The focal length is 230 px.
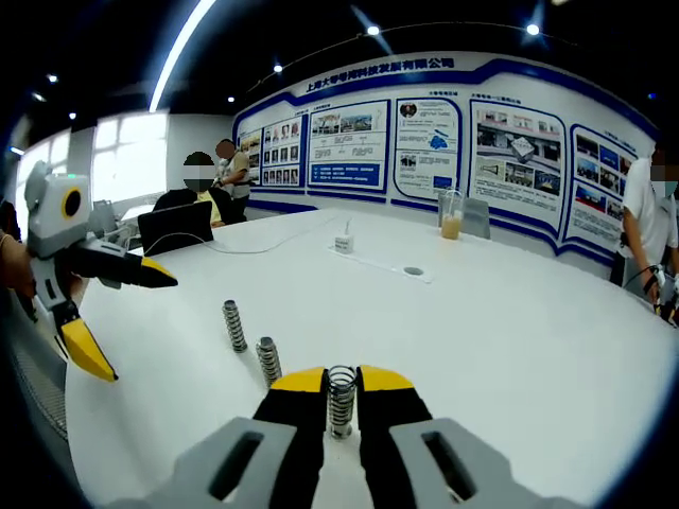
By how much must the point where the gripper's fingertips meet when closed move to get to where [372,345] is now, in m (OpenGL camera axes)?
(0.028, -0.029, -0.106)

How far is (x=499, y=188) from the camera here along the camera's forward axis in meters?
1.530

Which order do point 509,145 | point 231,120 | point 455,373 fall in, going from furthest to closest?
point 231,120, point 509,145, point 455,373

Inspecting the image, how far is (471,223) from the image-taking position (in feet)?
4.834

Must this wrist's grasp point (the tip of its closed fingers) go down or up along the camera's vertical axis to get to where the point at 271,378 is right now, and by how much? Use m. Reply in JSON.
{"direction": "down", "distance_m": 0.031}

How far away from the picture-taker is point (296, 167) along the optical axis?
2923 mm

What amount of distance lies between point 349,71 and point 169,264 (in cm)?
285.6

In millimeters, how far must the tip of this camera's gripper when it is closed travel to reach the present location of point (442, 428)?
83

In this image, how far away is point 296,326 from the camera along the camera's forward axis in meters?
0.256

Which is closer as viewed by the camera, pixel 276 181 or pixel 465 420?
pixel 465 420

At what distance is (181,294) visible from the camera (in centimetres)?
29.3

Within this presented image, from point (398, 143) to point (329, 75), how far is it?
1447mm

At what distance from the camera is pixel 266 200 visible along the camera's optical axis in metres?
3.563

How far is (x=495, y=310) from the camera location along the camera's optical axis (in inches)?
11.74

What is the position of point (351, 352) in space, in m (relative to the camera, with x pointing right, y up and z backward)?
(0.009, -0.095, -0.220)

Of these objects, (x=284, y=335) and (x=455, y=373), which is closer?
(x=455, y=373)

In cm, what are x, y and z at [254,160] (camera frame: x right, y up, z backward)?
(-162.3, 184.7, -352.0)

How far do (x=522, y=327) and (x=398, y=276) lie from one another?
0.245 metres

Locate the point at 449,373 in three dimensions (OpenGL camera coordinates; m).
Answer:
(0.107, -0.113, -0.187)

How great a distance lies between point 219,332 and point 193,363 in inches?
2.25

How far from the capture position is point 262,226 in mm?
759

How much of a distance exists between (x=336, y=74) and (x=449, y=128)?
162.8 cm

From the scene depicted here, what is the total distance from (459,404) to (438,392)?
2.4 centimetres

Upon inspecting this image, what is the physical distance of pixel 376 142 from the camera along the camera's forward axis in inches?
83.75

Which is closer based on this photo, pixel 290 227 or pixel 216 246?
pixel 216 246

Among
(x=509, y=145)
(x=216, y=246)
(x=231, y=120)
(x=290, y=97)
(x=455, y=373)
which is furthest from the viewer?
(x=231, y=120)

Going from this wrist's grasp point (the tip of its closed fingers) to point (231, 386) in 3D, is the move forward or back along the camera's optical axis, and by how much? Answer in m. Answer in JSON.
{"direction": "forward", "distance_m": 0.034}
